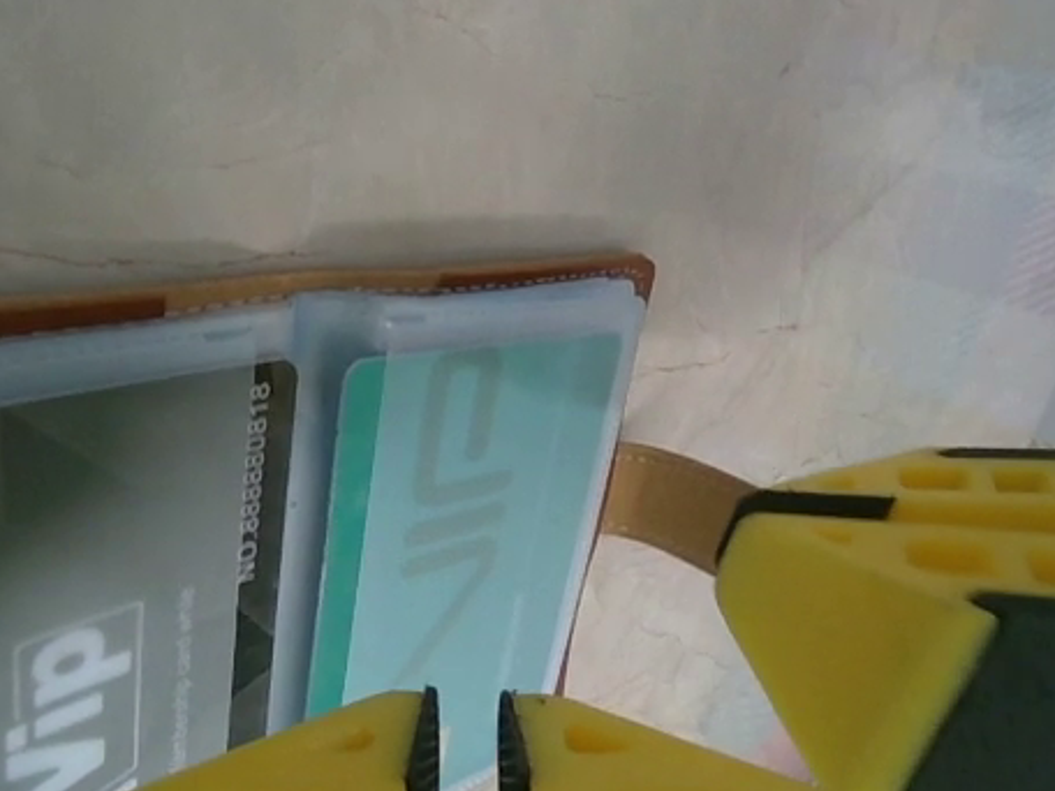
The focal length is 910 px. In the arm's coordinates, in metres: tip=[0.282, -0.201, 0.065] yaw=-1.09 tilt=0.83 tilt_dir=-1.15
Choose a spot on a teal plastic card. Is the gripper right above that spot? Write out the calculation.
Teal plastic card: pixel (473, 452)
Going straight down, the gripper lands at: (248, 577)
Error right in the image ~ 0.038 m
Error up in the image ~ 0.002 m
Image right, in the arm's axes = (cos(yaw), sin(yaw)) = (cos(-1.09), sin(-1.09)) = (0.462, -0.887)
Image up, in the arm's axes = (-sin(yaw), cos(yaw)) = (0.887, 0.462)
Move = error right * image right + error up * image up = 0.038 * (0.462, -0.887) + 0.002 * (0.887, 0.462) = (0.019, -0.033) m
Target = tip + move = (0.282, -0.201) + (0.019, -0.033) = (0.301, -0.234) m
Distance to move = sqrt(0.019**2 + (-0.033)**2) = 0.038 m
Lined up (within 0.02 m)? 0.038 >= 0.02, so no
